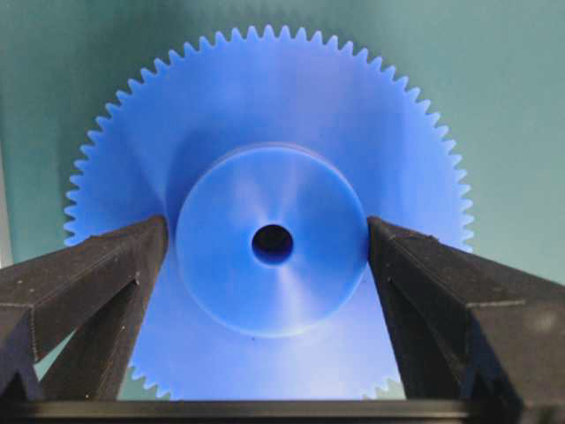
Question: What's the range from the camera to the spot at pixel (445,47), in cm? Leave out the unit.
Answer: 17.2

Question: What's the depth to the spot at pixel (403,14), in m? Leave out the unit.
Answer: 0.170

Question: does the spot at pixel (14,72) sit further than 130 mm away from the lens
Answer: Yes

